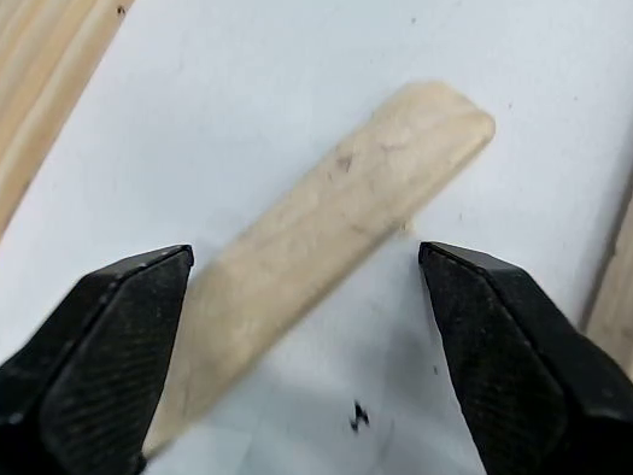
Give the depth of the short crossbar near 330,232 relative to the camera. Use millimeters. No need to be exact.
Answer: 100 millimeters
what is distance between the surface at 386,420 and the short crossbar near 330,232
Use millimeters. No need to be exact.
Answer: 49 millimeters
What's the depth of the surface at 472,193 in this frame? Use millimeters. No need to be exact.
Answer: 102 millimeters
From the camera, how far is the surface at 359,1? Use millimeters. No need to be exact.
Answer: 126 millimeters
